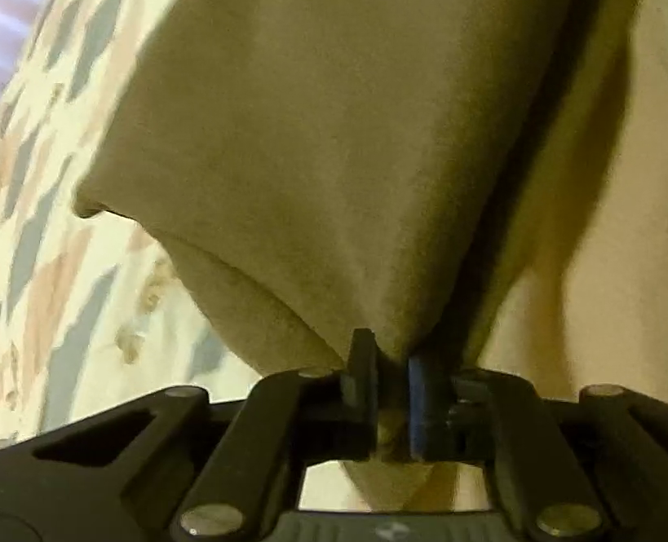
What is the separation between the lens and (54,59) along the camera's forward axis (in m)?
0.815

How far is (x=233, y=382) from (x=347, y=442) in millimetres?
147

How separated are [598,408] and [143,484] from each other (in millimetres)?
67

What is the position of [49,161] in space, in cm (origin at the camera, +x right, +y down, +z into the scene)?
(-32.1, -11.2, 61.4)

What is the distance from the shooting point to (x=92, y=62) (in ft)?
1.955

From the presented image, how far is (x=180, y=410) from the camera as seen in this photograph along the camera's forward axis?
0.090 metres

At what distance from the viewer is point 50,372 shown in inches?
15.61

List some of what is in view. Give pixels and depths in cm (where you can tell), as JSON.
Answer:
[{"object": "olive-brown garment", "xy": [371, 23]}, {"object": "patchwork quilt", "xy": [20, 251], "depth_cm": 61.1}]

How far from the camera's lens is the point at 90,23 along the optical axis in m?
0.682

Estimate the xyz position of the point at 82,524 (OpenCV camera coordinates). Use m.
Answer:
(-0.029, 0.029, 0.060)

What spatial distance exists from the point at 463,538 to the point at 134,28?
0.543 m

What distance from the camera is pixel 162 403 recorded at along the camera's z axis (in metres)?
0.092

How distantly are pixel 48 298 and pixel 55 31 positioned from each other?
668mm

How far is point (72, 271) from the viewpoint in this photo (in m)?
0.418

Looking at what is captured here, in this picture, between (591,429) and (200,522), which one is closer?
(200,522)

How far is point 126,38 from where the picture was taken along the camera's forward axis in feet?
1.692
